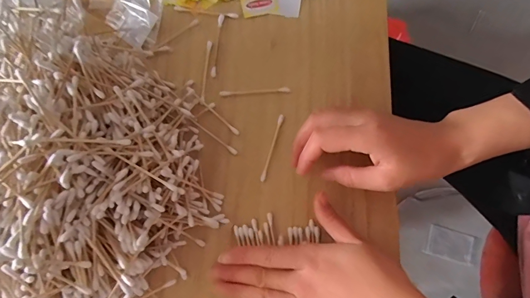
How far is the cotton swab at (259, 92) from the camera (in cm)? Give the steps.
Endpoints: (218, 93), (290, 89)
Actual size ≈ 7.4 cm
Size in pixels = √((290 - 218)² + (93 - 89)²) = 72 px
Focal length ≈ 370 px
Depth = focal length × actual size / size in pixels = 370 × 7.4 / 72 = 38.0 cm
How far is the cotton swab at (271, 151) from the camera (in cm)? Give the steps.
Endpoints: (282, 114), (261, 181)
Actual size ≈ 7.0 cm
Size in pixels = √((282 - 261)² + (181 - 114)²) = 70 px
Depth = focal length × actual size / size in pixels = 370 × 7.0 / 70 = 37.0 cm
